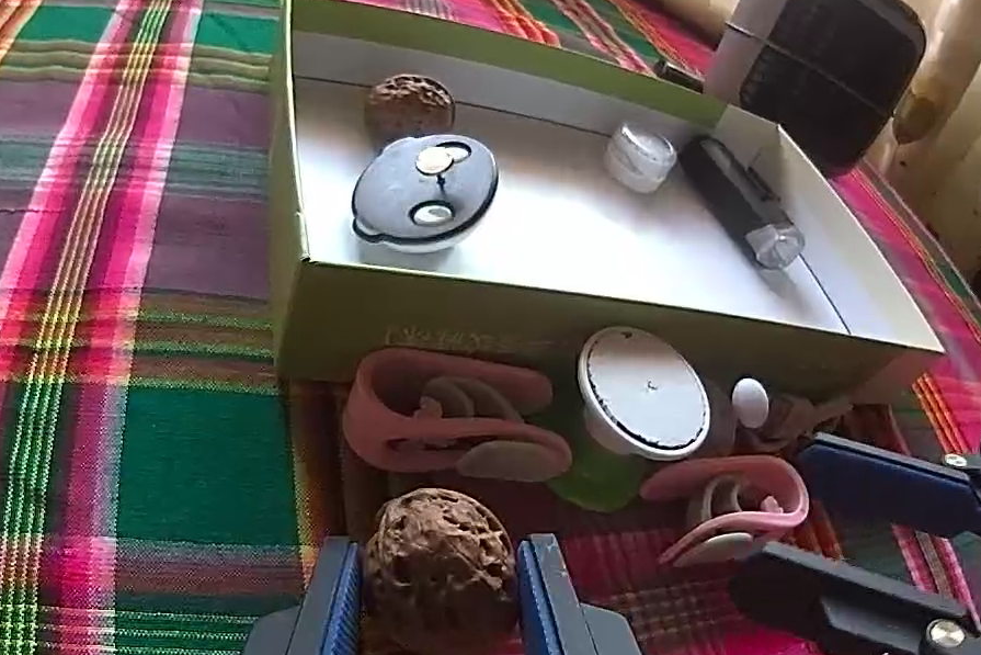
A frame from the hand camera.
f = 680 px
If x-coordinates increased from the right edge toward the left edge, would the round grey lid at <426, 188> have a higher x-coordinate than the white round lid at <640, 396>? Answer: Yes
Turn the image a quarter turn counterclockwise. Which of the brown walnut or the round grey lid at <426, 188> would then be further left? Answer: The round grey lid
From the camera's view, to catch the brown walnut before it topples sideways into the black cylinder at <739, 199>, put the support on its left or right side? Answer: Right
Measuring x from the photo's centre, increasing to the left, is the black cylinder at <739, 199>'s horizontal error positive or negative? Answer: Negative
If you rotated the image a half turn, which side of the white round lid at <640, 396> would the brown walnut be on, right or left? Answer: Right
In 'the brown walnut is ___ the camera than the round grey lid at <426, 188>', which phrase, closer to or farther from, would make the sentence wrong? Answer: Farther from
